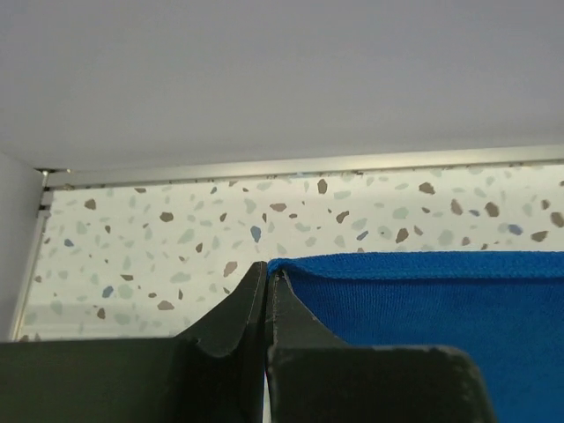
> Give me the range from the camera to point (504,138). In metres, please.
Roughly 0.412 metres.
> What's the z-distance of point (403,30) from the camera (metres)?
It's 0.271 metres away.
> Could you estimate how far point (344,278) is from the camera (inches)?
Roughly 5.7 inches.
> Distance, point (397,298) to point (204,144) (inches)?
Close to 13.6 inches.
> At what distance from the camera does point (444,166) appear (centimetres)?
42.9 centimetres or so.
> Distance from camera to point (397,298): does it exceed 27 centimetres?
no
